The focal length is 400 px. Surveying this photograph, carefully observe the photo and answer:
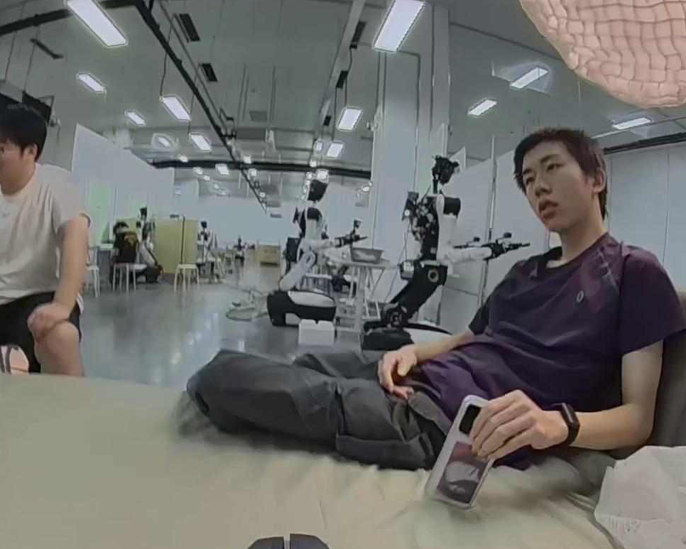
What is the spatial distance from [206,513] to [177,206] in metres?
7.287

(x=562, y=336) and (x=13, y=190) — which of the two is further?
(x=13, y=190)

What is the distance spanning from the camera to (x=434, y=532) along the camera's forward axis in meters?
0.417

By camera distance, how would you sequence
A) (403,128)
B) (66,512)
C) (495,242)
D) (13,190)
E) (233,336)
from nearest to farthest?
(66,512)
(13,190)
(495,242)
(233,336)
(403,128)

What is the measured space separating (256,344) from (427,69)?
5.138m

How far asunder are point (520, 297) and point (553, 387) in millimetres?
229

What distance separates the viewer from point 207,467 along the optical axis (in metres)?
0.512

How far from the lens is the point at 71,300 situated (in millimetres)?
1008

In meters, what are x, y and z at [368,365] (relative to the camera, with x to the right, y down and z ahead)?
(0.063, 0.211, 0.931)

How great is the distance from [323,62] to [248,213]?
3029mm

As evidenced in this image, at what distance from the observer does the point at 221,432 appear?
63.4cm

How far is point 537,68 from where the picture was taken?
626.6 centimetres

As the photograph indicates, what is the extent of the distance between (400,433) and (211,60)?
7.660m

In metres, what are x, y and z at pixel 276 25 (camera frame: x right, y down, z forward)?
(-0.938, -4.156, 5.923)

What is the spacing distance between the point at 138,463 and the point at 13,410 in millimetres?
361

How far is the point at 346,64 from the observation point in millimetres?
6479

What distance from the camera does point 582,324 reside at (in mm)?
620

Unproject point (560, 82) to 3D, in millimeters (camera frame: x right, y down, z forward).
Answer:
(3950, -3665, 6336)

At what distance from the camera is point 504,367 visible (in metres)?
0.662

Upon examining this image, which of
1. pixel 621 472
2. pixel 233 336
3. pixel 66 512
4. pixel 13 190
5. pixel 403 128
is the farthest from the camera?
pixel 403 128

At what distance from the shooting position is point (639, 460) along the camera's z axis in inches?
17.68

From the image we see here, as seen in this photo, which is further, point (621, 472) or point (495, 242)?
point (495, 242)
